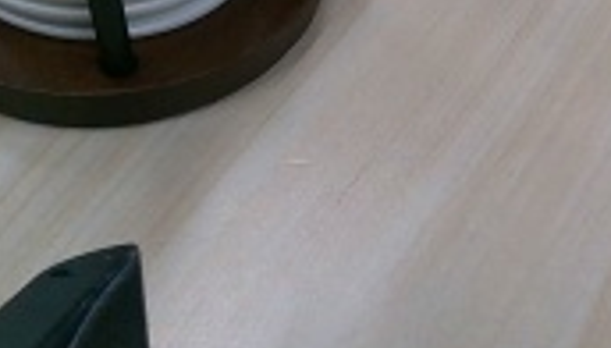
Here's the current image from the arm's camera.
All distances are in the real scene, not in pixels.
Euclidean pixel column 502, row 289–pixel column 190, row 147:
0.073 meters.
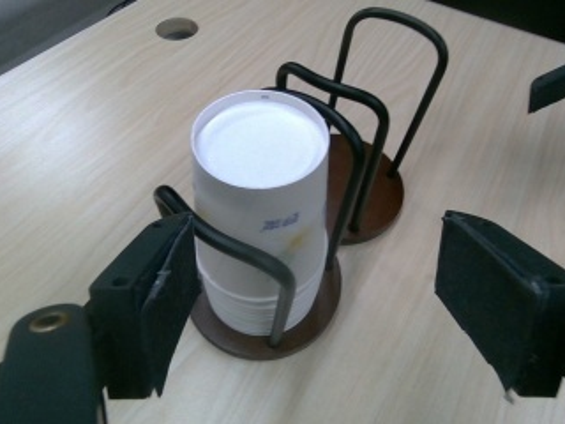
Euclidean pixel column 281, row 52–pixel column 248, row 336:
0.318 meters.
